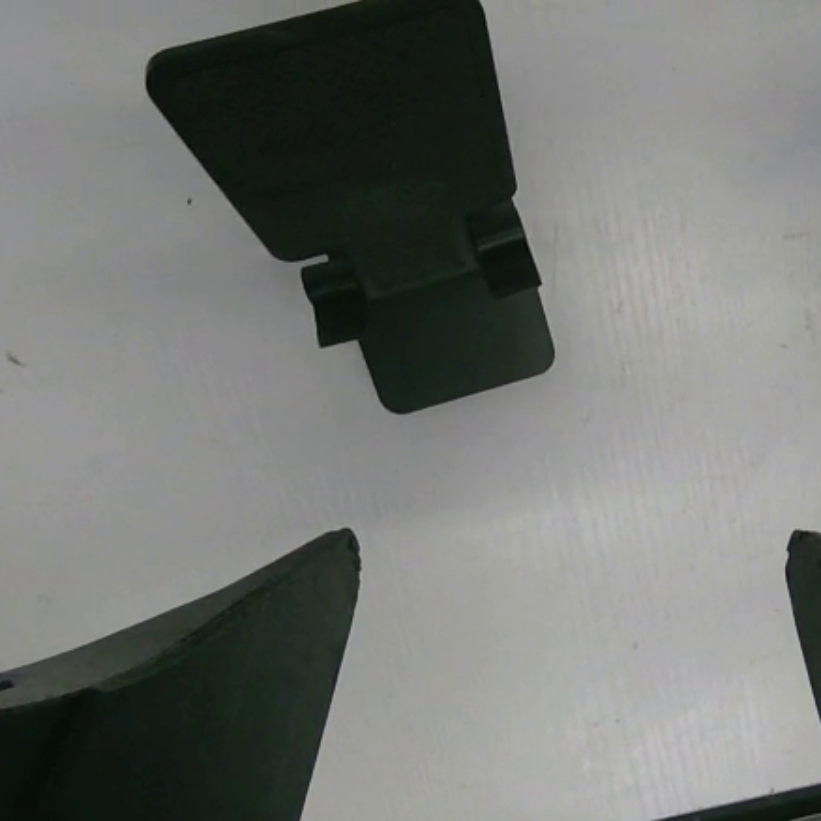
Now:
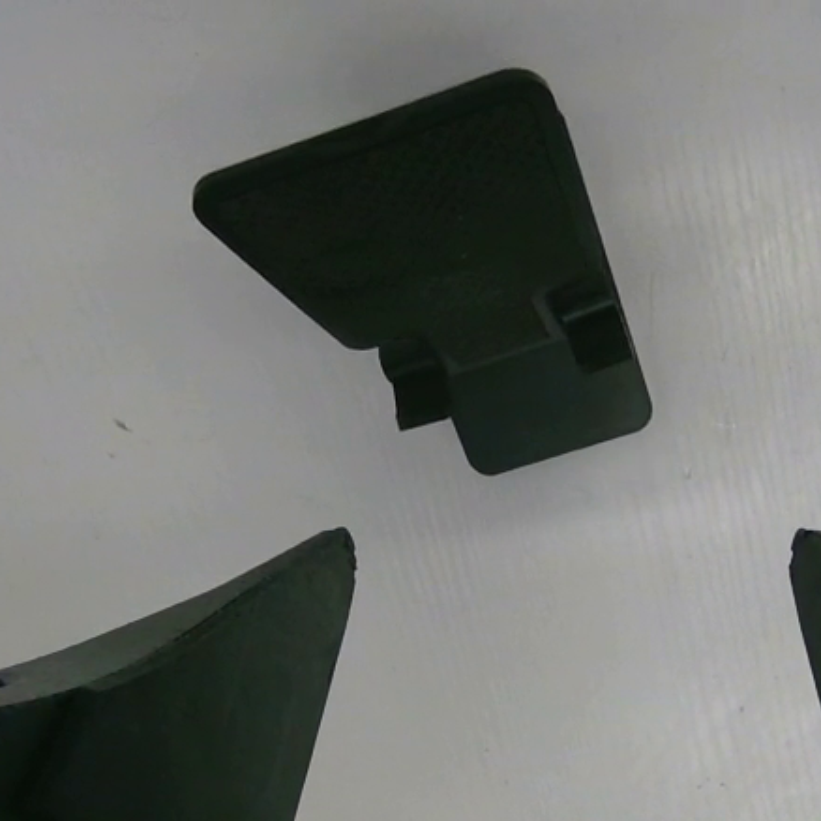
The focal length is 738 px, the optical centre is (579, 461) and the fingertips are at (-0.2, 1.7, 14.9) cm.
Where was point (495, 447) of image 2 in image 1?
[408, 384]
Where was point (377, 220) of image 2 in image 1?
[319, 117]
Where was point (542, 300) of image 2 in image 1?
[461, 224]
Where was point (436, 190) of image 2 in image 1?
[375, 91]
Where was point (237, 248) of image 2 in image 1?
[182, 132]
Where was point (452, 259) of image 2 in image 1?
[384, 168]
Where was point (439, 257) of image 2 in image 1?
[372, 165]
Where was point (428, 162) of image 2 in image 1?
[370, 61]
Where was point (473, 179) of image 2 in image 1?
[409, 83]
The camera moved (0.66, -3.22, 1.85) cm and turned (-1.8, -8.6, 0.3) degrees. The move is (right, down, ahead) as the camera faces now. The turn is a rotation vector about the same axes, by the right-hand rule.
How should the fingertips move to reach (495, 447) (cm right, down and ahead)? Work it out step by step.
Same point in image 1: (408, 384)
Lens distortion: small
Corrected for the turn = (408, 384) rotated by (1.8, 8.6, -0.3) degrees = (521, 363)
Disparity in y = 363 - 447 = -84 px
Pixels from centre = 363 - 461 = -98 px
Depth = (focal length * move down - pixels from centre * move ahead) / disparity = (738 * (-3.22) - (-98) * 1.85) / (-84) = (-2376.36 - (-181.3)) / (-84) = -2195.06 / (-84) = 26.1 cm
Right of the camera = (x - centre x) * depth / focal length = (495 - 579) * 26.1 / 738 = -3.0 cm
Down from the camera = (y - centre y) * depth / focal length = (447 - 461) * 26.1 / 738 = -0.5 cm
From the fingertips = (right, down, depth) - fingertips = (-3.0, -0.5, 26.1) - (-0.2, 1.7, 14.9) = (-2.8, -2.2, 11.2) cm
Between the fingers? no
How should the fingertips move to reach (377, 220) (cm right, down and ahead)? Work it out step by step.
Same point in image 1: (319, 117)
Lens distortion: small
Corrected for the turn = (319, 117) rotated by (1.8, 8.6, -0.3) degrees = (433, 104)
Disparity in y = 104 - 220 = -116 px
Pixels from centre = 104 - 461 = -357 px
Depth = (focal length * move down - pixels from centre * move ahead) / disparity = (738 * (-3.22) - (-357) * 1.85) / (-116) = (-2376.36 - (-660.45)) / (-116) = -1715.91 / (-116) = 14.8 cm
Right of the camera = (x - centre x) * depth / focal length = (377 - 579) * 14.8 / 738 = -4.1 cm
Down from the camera = (y - centre y) * depth / focal length = (220 - 461) * 14.8 / 738 = -4.8 cm
From the fingertips = (right, down, depth) - fingertips = (-4.1, -4.8, 14.8) - (-0.2, 1.7, 14.9) = (-3.9, -6.5, -0.1) cm
Between the fingers? no
